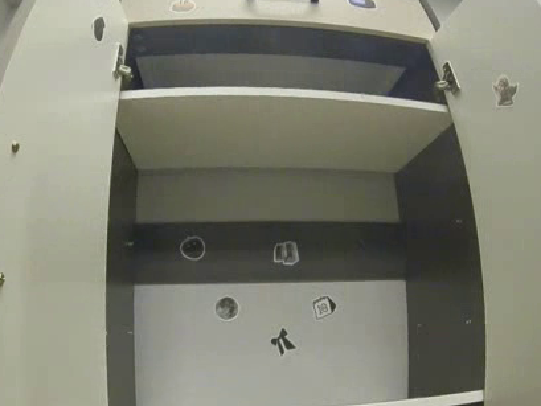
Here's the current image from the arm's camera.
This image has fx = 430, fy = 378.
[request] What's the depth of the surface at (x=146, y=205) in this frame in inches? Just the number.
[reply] 28.0
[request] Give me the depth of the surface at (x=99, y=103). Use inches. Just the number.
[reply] 17.3
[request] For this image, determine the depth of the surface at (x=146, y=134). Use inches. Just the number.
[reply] 24.6
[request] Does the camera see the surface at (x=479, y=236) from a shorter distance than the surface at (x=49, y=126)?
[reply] No.
